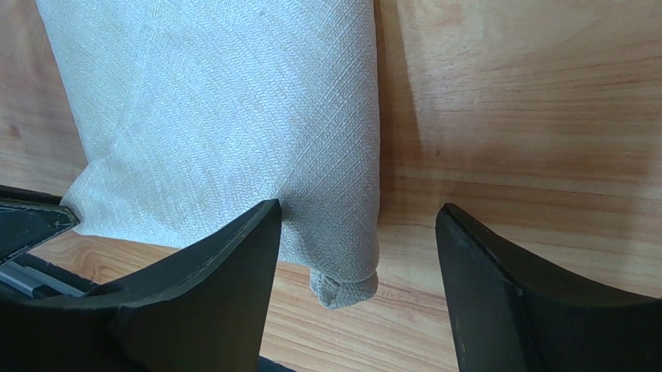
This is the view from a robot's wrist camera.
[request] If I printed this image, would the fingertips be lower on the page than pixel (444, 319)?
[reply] No.
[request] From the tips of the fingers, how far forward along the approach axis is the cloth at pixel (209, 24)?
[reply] That'd be 7.6 cm.
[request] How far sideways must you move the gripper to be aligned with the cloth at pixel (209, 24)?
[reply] Something like 6.3 cm left.
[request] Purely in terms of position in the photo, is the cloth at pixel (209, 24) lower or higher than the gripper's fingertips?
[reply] In the photo, the cloth at pixel (209, 24) appears higher than the gripper's fingertips.
